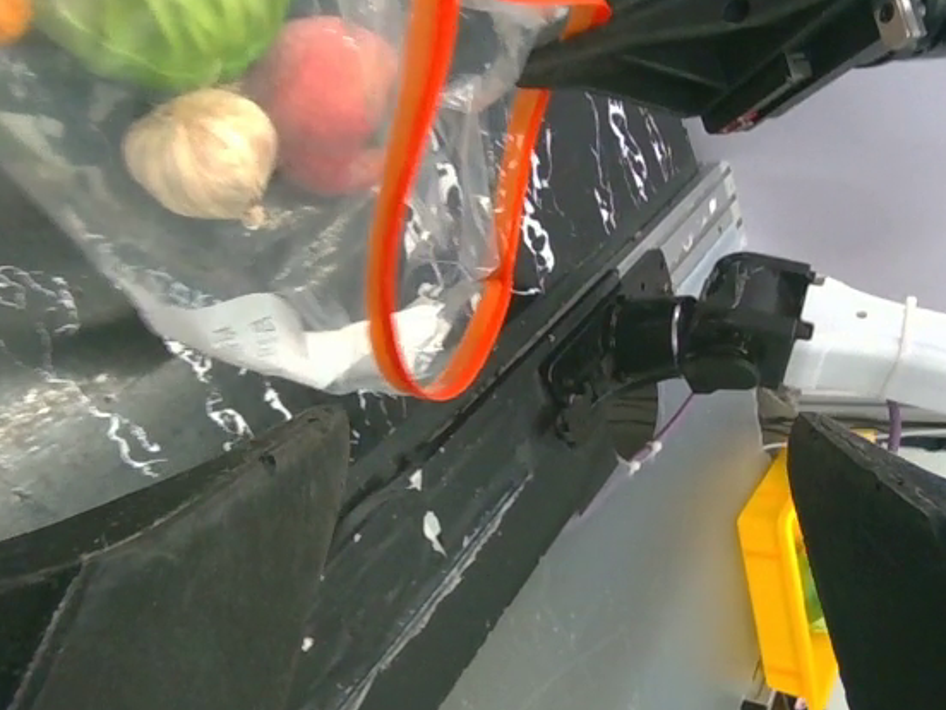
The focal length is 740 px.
Select left or right: which side of the hand is the green vegetable located at (168, 19) on in the photo?
1: left
2: right

1: left

Assuming the fingertips can cover 10 centimetres in a straight line, is the bag located at (228, 78) close enough for them to reach?
1: No
2: Yes

1: No

